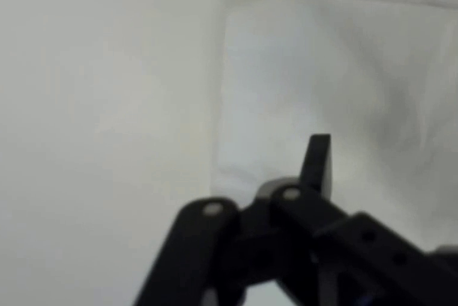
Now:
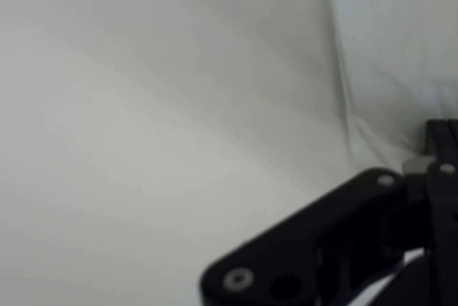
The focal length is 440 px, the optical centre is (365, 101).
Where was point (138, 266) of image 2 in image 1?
[13, 243]
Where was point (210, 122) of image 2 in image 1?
[111, 134]
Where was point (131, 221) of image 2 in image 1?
[18, 202]
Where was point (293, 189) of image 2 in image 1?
[172, 210]
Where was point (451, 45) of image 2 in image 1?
[342, 122]
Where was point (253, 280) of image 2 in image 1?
on the gripper
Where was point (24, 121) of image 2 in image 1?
out of view
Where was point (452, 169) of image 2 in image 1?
on the gripper
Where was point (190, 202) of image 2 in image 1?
[76, 198]
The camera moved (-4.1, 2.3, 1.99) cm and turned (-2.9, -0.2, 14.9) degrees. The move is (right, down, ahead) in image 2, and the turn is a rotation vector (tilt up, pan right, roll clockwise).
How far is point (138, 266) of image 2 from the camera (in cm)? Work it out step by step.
Same point in image 1: (13, 243)
Lens distortion: small
Without the rotation = (13, 243) rotated by (2.9, 0.2, -14.9) degrees = (67, 302)
Disparity in x = 67 - 138 = -71 px
Pixels from centre = 67 - 365 = -298 px
Depth = (focal length × move right - pixels from centre × move ahead) / disparity = (440 × (-4.1) - (-298) × 1.99) / (-71) = (-1804 - (-593.02)) / (-71) = -1210.98 / (-71) = 17.1 cm
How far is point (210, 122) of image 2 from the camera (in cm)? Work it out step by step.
Same point in image 1: (111, 134)
Lens distortion: small
Without the rotation = (111, 134) rotated by (2.9, 0.2, -14.9) degrees = (129, 175)
Disparity in x = 129 - 210 = -81 px
Pixels from centre = 129 - 365 = -236 px
Depth = (focal length × move right - pixels from centre × move ahead) / disparity = (440 × (-4.1) - (-236) × 1.99) / (-81) = (-1804 - (-469.64)) / (-81) = -1334.36 / (-81) = 16.5 cm
